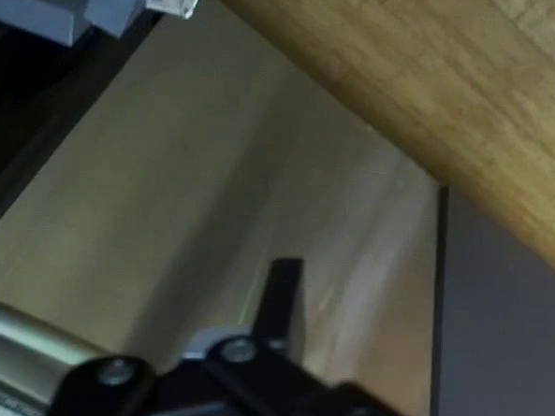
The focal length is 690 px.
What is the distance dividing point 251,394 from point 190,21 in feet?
3.519

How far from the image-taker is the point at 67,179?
788 millimetres

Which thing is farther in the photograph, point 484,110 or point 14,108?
point 484,110

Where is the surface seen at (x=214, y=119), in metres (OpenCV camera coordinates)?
(-0.089, -0.130, 1.015)

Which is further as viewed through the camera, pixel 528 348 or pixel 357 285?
pixel 528 348

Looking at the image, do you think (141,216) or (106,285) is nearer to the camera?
(106,285)

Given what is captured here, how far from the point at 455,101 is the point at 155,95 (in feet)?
1.989

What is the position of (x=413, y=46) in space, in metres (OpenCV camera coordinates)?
(0.250, -0.298, 1.236)

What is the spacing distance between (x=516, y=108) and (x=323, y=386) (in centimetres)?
127.1

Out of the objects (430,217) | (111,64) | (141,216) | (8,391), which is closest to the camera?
(8,391)

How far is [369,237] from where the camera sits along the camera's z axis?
1.096m

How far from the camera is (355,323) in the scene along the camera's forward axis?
37.48 inches

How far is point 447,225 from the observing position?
125.0 centimetres

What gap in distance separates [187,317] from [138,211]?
0.139m

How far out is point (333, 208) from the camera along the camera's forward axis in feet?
3.540

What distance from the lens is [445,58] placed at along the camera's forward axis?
123.6 centimetres

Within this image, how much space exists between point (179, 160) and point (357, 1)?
19.69 inches

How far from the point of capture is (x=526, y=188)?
1.377 meters

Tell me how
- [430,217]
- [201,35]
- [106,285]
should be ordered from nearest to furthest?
[106,285] → [201,35] → [430,217]

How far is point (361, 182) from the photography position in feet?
3.848

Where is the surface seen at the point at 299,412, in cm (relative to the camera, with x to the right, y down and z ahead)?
(0.3, 2.7, 9.2)

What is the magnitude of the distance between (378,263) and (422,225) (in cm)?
19.5

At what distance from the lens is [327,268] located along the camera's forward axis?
981 millimetres
